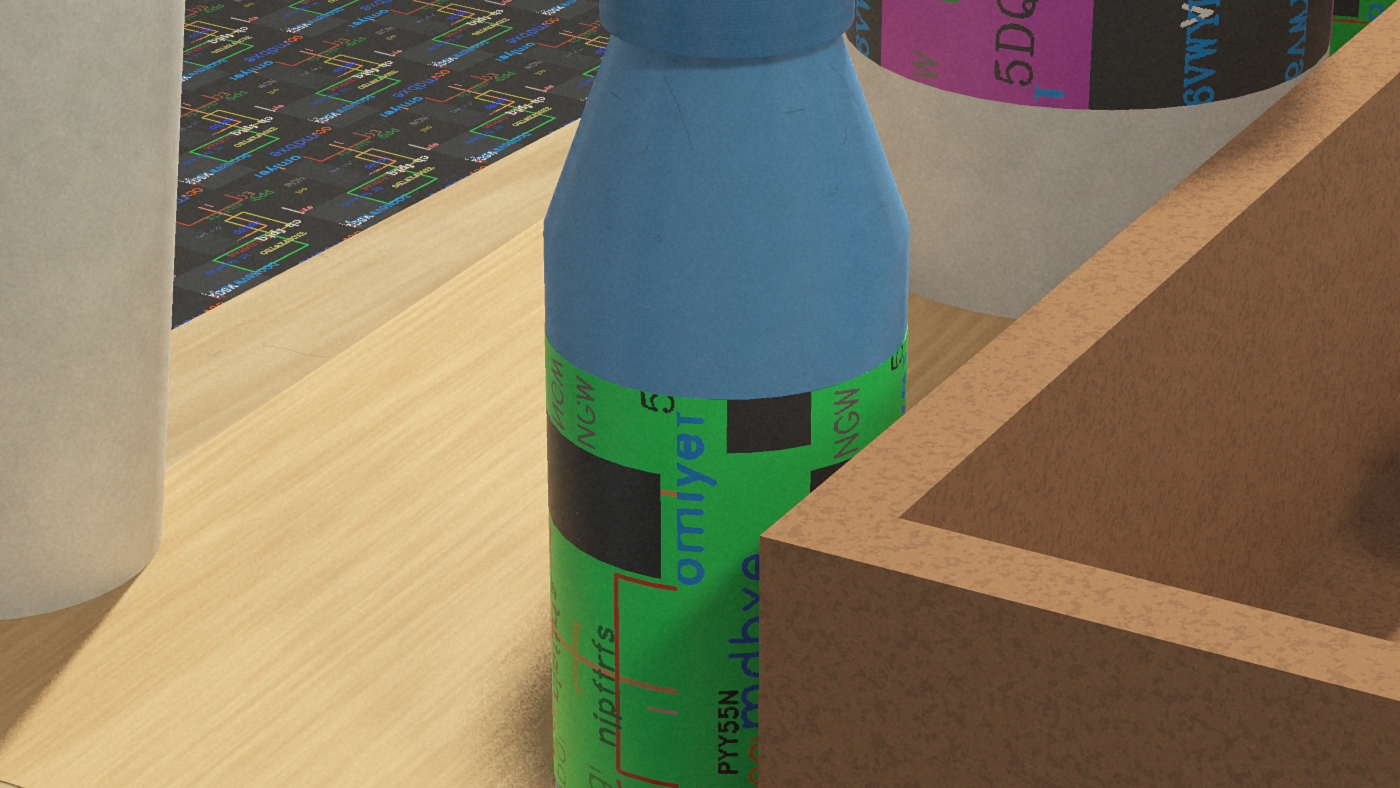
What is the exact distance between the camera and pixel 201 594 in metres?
0.534

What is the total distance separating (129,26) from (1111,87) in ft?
0.609

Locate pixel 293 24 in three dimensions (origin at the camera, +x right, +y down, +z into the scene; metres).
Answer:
(-0.342, -0.311, 2.997)

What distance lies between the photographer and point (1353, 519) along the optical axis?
1.801 ft

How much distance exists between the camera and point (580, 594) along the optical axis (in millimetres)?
436

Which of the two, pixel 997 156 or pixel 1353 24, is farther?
pixel 1353 24

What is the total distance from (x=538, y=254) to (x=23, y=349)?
0.162 meters

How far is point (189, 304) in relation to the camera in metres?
2.468

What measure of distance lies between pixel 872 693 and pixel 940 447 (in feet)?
0.112

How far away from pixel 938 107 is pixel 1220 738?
263 mm

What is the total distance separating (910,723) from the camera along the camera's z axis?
1.273 ft

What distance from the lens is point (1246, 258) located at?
0.478 m

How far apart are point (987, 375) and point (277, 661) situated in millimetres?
137

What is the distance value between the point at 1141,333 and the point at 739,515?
62 millimetres

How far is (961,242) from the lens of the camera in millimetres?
624

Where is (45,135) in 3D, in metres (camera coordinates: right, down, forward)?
(-0.090, -0.036, 0.491)

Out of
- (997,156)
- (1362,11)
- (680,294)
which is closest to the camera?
(680,294)

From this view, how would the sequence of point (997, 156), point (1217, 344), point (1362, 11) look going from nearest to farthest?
point (1217, 344) < point (997, 156) < point (1362, 11)

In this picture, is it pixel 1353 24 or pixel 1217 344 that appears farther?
pixel 1353 24

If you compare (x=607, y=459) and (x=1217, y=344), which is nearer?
(x=607, y=459)

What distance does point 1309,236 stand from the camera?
1.641 feet

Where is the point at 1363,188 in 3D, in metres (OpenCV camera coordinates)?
(0.097, -0.030, 0.518)

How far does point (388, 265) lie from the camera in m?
0.648
